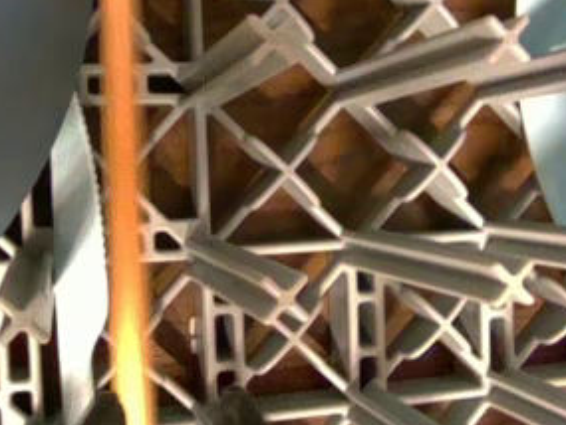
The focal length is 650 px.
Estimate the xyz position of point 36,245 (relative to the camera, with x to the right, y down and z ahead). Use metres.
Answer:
(-0.073, 0.010, 0.183)

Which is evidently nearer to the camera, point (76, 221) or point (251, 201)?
point (76, 221)

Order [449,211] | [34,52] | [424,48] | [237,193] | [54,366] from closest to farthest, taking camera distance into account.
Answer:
[34,52] → [424,48] → [54,366] → [237,193] → [449,211]

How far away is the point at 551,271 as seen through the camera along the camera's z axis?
0.247m

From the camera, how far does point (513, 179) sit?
10.20 inches

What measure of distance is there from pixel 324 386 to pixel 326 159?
0.079 meters

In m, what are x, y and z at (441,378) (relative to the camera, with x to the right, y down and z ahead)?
(0.056, 0.060, 0.246)

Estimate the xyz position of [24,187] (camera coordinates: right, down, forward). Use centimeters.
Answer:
(-5.4, -0.5, 12.8)

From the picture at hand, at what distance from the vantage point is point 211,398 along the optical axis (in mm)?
207

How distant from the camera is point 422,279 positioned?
7.00 inches

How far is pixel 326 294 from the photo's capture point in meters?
0.228

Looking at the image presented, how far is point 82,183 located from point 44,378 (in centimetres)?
6.4

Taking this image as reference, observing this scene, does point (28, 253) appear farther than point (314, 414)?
No

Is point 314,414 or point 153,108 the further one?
point 314,414

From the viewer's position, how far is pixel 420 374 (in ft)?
0.804

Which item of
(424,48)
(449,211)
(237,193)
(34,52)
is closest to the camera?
(34,52)

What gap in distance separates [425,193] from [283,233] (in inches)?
2.13

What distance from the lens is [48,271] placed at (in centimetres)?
18.1

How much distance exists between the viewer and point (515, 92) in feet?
0.722

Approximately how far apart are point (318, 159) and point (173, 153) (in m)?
0.055

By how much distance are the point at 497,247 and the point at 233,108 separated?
0.101 metres

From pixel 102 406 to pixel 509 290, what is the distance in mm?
98

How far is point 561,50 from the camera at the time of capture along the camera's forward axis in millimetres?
203
